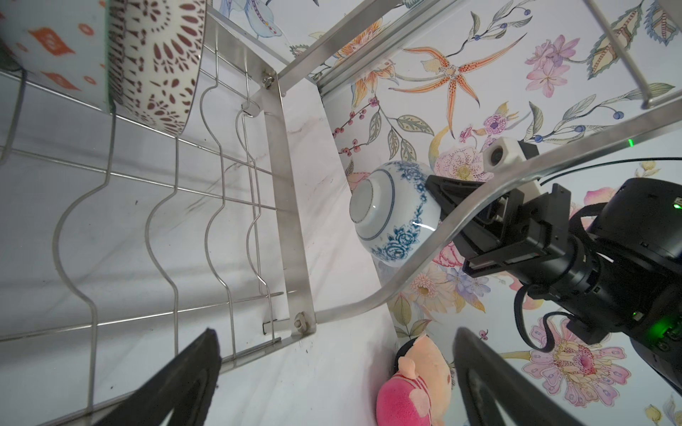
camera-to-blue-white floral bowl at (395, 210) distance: 9.2 inches
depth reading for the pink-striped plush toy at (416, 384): 14.0 inches
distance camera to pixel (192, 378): 3.0 inches
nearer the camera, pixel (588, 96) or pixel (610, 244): pixel (610, 244)
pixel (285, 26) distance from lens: 18.3 inches
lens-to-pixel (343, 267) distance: 16.3 inches
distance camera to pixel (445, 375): 15.7 inches
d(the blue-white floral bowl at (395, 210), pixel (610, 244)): 7.5 inches
